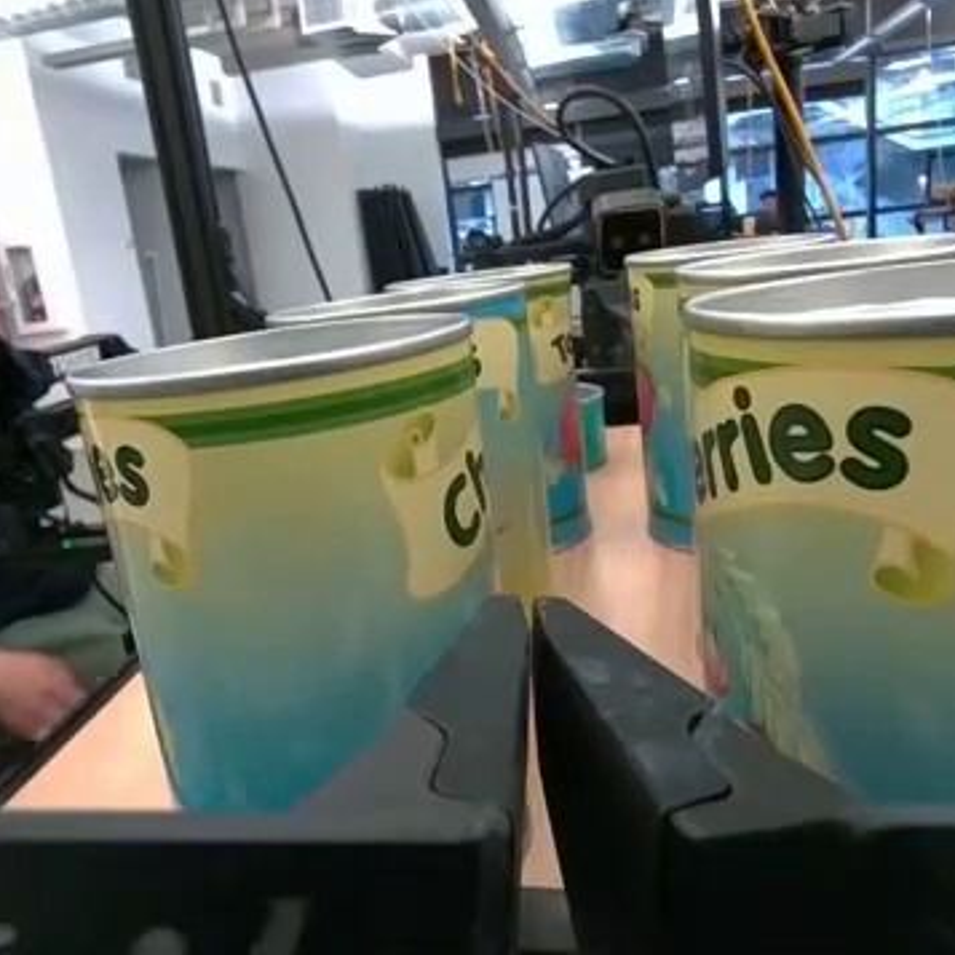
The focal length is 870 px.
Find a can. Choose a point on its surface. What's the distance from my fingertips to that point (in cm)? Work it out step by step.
Where the fingertips would meet: at (538, 629), depth ≈ 10.9 cm
Can: at (284, 442), depth ≈ 12.1 cm
Ahead = object depth - fingertip depth = 12.1 - 10.9 = 1.2 cm
Right of the fingertips ≈ -3.4 cm
Down from the fingertips ≈ -2.4 cm
Distance = √(ahead² + right² + down²) = √(1.2² + (-3.4)² + (-2.4)²) = 4.3 cm
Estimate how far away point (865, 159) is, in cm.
508.4
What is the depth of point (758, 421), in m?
0.110
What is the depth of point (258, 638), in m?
0.128
